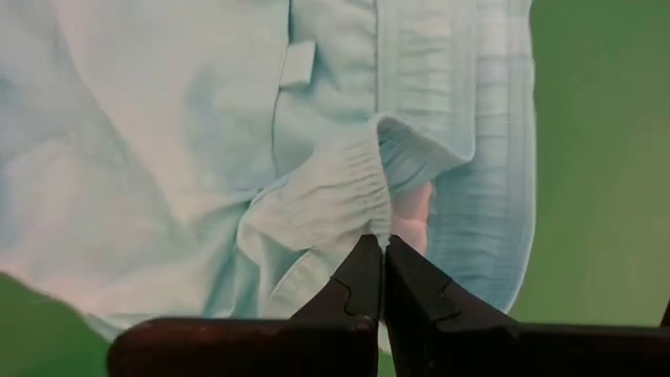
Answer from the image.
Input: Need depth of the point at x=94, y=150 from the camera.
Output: Its depth is about 17.7 centimetres.
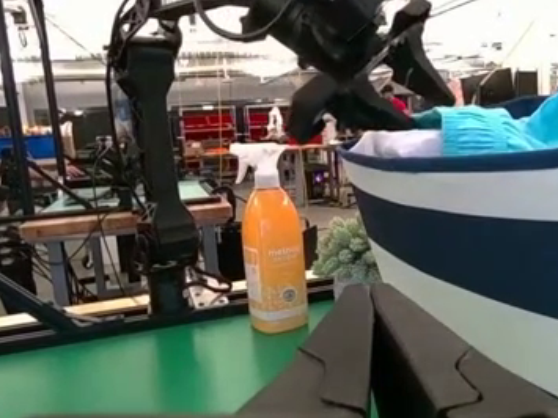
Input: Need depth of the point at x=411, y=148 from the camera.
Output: Its depth is about 38.1 centimetres.
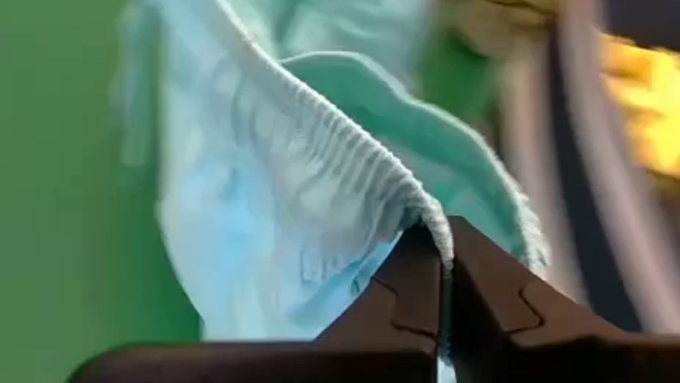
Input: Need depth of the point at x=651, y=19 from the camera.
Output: Its depth is about 41.1 centimetres.
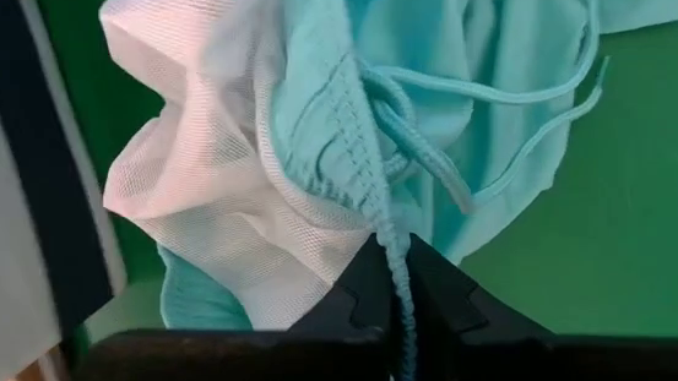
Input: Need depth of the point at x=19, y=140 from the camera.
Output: Its depth is about 27.9 centimetres.
